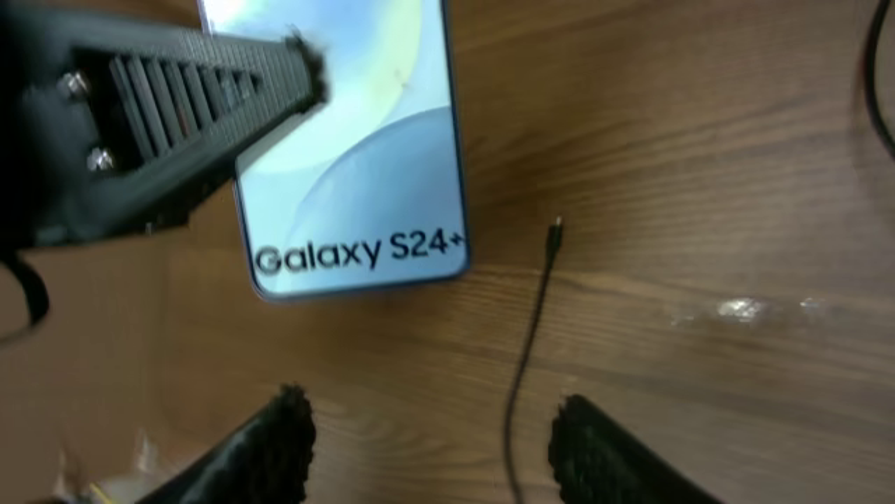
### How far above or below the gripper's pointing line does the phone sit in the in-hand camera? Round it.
2 cm up.

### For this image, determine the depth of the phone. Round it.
Roughly 15 cm.

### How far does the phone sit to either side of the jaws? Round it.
From here, 3 cm left.

